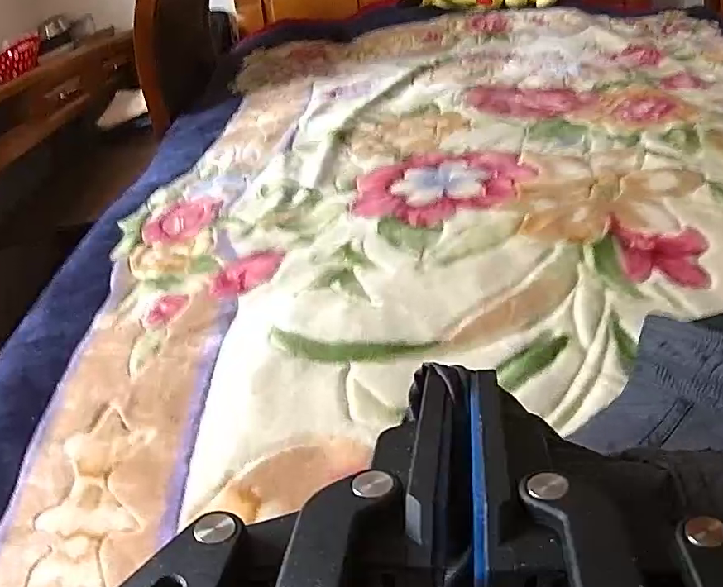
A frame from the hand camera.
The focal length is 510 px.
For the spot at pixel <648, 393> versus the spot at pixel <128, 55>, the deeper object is the spot at pixel <128, 55>.
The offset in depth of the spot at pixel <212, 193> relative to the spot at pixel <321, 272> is 21 cm.
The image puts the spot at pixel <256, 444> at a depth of 31 cm.
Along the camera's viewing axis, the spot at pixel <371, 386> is 33 cm out.
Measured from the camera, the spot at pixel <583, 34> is 109 cm away.
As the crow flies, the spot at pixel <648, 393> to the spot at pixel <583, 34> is 117 cm.
